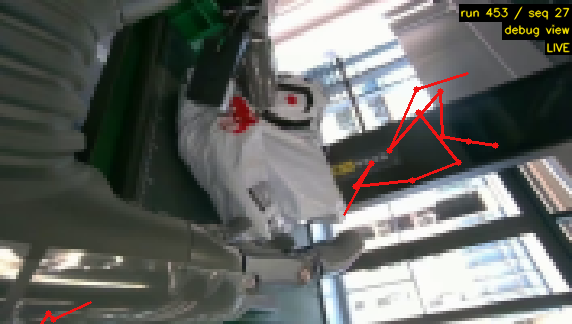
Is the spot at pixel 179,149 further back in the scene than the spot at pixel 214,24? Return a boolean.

false

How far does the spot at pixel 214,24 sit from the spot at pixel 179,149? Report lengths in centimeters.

26.7 centimeters

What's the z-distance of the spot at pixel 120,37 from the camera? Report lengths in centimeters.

40.9 centimeters

